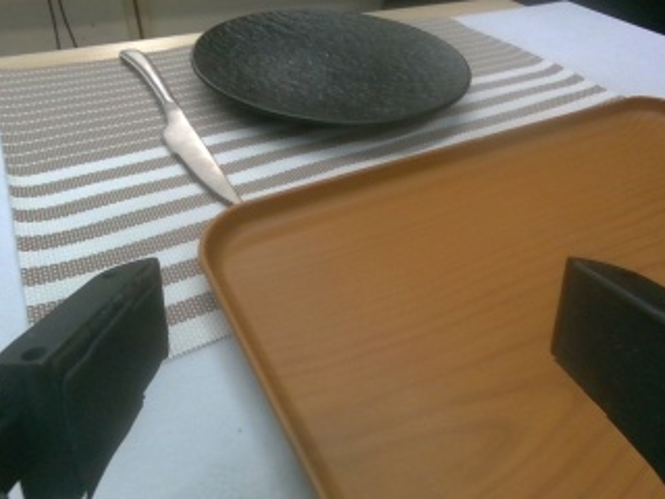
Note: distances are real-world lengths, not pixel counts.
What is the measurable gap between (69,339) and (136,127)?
0.256 metres

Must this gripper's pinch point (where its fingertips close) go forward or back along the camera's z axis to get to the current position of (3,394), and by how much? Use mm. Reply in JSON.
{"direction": "back", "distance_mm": 55}

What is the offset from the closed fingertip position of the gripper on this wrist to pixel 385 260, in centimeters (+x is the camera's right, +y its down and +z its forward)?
(1.9, -0.1, 10.0)

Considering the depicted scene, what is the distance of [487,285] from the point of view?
20.8 centimetres

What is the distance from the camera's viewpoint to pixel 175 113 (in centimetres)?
29.1

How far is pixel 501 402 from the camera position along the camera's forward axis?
0.167m

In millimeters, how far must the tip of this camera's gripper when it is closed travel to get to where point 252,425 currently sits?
77

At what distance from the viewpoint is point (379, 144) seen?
0.956ft

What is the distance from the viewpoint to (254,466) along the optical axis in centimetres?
14.6

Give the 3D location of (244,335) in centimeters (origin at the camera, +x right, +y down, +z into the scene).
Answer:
(-3.5, 3.4, 17.5)

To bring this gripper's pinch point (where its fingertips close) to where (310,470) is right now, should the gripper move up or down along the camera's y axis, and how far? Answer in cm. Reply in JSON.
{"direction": "down", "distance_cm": 6.0}

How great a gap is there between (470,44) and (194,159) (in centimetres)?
31.5

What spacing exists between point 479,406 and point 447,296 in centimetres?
5.1

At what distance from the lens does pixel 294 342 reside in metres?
0.176

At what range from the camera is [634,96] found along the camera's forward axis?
35.3 centimetres

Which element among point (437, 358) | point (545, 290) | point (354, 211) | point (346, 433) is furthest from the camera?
point (354, 211)

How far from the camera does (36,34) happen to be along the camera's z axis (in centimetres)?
110.1

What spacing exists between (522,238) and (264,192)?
138mm

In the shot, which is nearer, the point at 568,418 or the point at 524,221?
the point at 568,418

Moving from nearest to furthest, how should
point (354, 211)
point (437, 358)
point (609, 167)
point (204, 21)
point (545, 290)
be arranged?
point (437, 358) < point (545, 290) < point (354, 211) < point (609, 167) < point (204, 21)

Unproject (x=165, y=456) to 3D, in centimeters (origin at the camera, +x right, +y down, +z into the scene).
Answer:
(-5.5, 6.8, 14.5)

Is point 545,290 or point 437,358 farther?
point 545,290

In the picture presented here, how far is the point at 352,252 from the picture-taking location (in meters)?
0.214

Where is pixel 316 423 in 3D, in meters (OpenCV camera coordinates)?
(-0.006, 0.060, 0.155)

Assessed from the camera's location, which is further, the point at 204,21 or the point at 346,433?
the point at 204,21

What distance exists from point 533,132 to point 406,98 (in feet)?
0.287

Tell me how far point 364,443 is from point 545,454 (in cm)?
6.2
